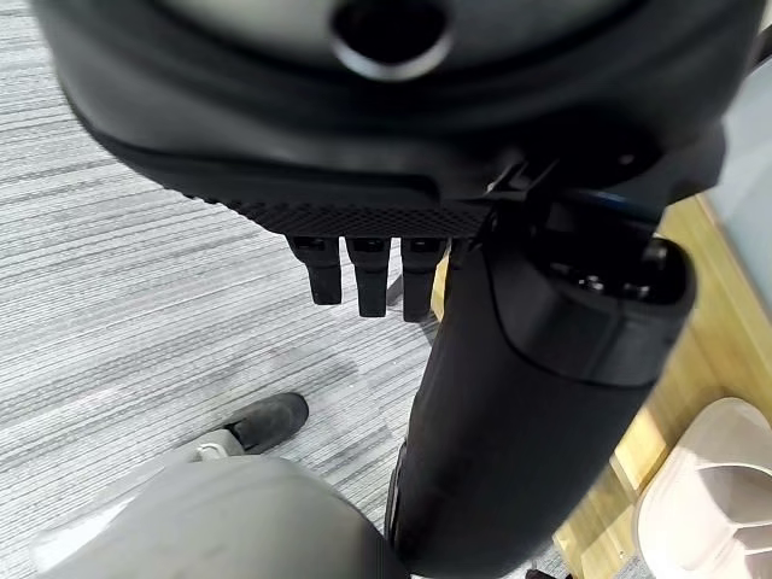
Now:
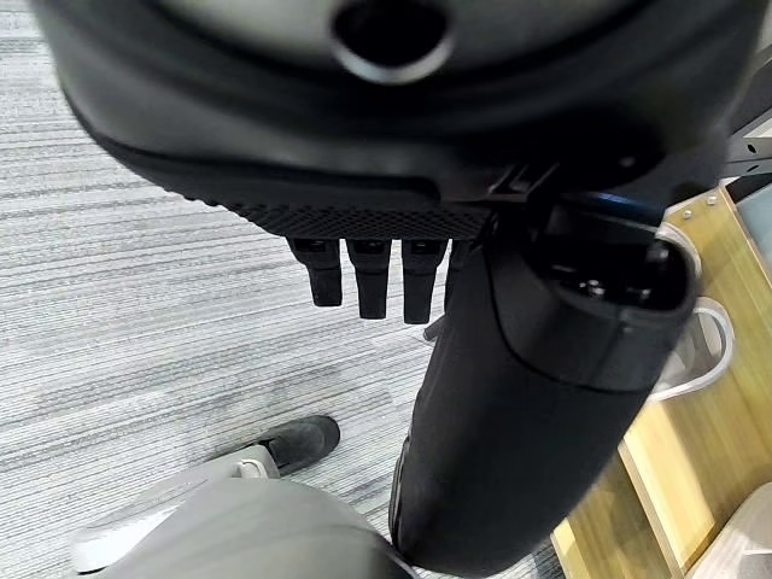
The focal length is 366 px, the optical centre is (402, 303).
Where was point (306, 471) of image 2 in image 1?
[279, 448]
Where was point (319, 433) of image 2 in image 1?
[286, 410]
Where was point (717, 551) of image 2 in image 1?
[667, 470]
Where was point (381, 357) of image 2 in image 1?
[343, 328]
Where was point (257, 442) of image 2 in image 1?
[222, 426]
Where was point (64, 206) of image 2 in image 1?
out of view
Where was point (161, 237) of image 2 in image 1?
[86, 227]
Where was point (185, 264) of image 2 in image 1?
[118, 254]
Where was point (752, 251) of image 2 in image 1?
hidden
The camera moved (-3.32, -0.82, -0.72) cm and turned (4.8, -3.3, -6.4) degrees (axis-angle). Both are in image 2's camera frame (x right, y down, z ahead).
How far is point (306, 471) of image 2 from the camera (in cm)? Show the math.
In image 1: (279, 448)
Lens distortion: small
Without the rotation = (279, 448) rotated by (-4.8, 3.3, 6.4) degrees = (281, 468)
Shift in x = 281 - 306 = -25 px
Pixels from centre = 281 - 402 = -121 px
Depth = (focal length · move right - pixels from centre · move ahead) / shift = (366 · (-3.32) - (-121) · (-0.72)) / (-25) = (-1215.12 - 87.12) / (-25) = -1302.24 / (-25) = 52.1 cm
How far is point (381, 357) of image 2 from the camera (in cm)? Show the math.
In image 1: (343, 328)
Lens distortion: small
Without the rotation = (343, 328) rotated by (-4.8, 3.3, 6.4) degrees = (360, 353)
Shift in x = 360 - 381 = -21 px
Pixels from centre = 360 - 402 = -42 px
Depth = (focal length · move right - pixels from centre · move ahead) / shift = (366 · (-3.32) - (-42) · (-0.72)) / (-21) = (-1215.12 - 30.24) / (-21) = -1245.36 / (-21) = 59.3 cm
